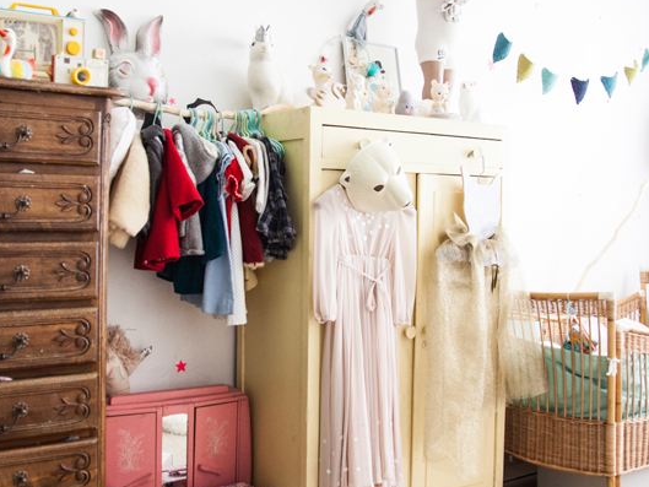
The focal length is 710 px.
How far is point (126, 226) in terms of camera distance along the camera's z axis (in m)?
2.00

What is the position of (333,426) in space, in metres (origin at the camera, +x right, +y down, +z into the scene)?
(0.02, 0.58, 2.30)

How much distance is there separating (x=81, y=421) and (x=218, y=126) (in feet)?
3.65

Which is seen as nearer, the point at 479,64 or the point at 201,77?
the point at 201,77

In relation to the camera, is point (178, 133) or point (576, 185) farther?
point (576, 185)

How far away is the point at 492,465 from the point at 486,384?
35 cm

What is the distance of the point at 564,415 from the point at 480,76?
1.57 meters

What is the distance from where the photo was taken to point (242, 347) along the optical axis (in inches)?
104

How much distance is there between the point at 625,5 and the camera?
4028 millimetres

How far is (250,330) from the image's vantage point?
102 inches

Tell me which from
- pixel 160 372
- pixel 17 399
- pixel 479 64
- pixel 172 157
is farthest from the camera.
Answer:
pixel 479 64

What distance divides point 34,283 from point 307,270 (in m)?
0.85

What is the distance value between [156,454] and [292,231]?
0.85 m

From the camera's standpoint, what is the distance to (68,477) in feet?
5.97

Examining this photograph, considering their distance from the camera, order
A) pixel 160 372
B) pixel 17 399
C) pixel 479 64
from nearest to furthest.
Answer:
pixel 17 399, pixel 160 372, pixel 479 64

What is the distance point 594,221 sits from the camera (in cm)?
394

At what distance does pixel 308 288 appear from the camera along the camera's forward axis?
7.47ft

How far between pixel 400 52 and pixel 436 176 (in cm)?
75

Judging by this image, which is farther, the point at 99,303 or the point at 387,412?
the point at 387,412

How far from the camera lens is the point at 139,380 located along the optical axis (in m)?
2.45

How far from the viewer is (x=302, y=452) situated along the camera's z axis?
2315 mm

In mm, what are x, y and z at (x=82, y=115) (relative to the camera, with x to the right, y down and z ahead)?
(-626, -330, 1788)

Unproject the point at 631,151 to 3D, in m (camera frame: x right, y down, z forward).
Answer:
(1.74, -0.53, 4.11)
